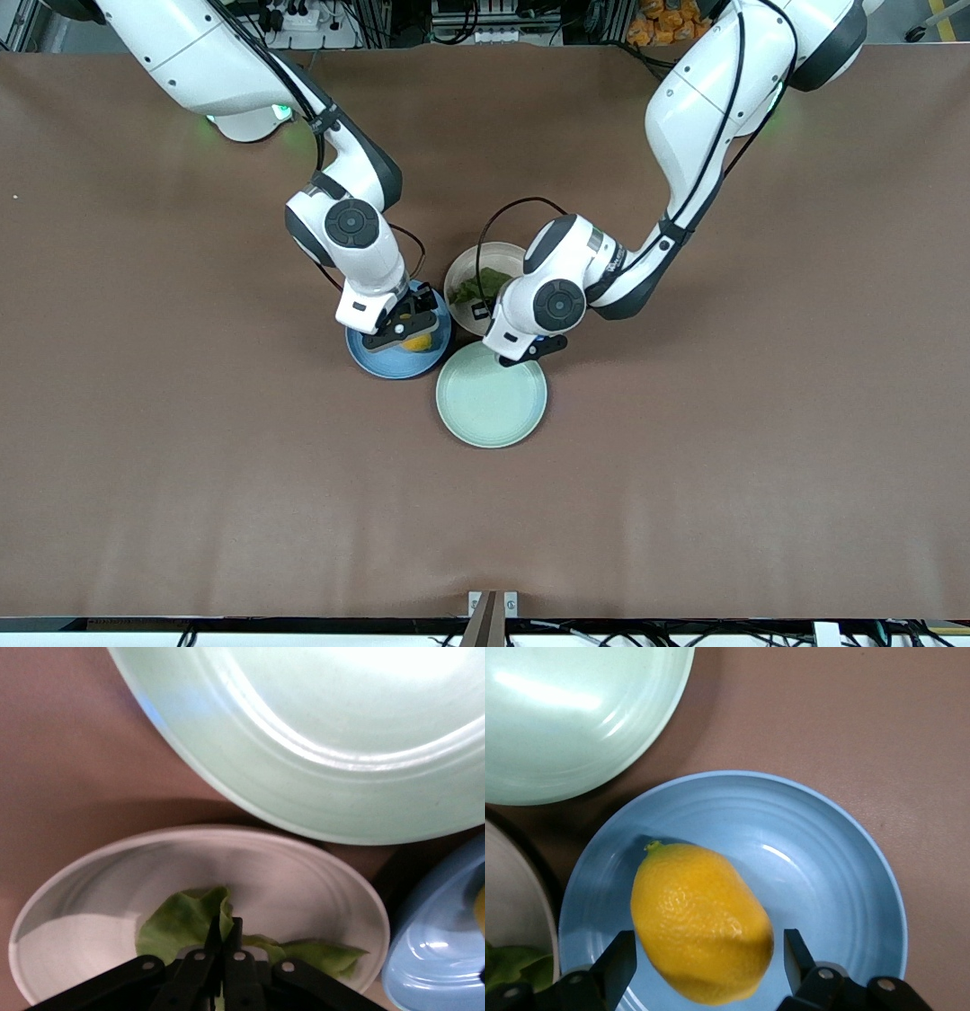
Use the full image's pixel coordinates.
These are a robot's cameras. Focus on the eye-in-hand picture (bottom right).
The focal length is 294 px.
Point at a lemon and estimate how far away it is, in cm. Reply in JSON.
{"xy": [701, 919], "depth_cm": 12.4}
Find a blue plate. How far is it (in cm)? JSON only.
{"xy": [825, 858], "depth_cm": 16.8}
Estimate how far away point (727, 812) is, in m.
0.166
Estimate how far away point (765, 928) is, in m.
0.137
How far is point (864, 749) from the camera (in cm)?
17.8
